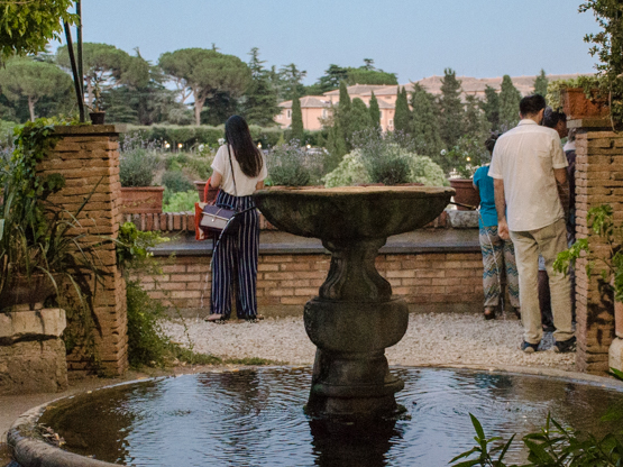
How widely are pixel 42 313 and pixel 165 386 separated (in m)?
1.15

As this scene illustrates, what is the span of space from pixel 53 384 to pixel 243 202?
11.1ft

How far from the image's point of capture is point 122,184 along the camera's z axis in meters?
15.0

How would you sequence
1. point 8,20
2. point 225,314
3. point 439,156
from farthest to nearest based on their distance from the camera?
point 439,156
point 225,314
point 8,20

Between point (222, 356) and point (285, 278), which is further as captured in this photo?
point (285, 278)

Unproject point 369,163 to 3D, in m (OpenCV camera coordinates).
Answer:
(0.79, -0.95, 13.38)

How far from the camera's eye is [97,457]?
14.1 feet

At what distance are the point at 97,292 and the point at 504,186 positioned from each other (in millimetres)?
3219

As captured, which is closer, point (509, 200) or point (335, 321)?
point (335, 321)

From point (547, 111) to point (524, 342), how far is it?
2018 mm

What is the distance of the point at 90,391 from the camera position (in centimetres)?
552

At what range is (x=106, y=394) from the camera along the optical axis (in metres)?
5.51

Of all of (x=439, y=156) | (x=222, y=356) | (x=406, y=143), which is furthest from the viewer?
(x=439, y=156)

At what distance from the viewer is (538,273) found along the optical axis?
26.0 feet

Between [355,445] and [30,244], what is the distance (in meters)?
3.17

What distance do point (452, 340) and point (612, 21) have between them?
10.6ft

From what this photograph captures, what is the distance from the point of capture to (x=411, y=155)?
14092 mm

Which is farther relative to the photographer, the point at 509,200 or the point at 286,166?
the point at 286,166

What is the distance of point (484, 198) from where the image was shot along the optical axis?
29.7 ft

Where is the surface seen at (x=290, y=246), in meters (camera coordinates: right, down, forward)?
(-0.23, 0.14, 10.82)

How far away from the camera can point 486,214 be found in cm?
901

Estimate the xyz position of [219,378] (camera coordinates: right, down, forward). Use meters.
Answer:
(-0.55, 0.87, 5.95)

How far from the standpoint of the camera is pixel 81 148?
6764mm
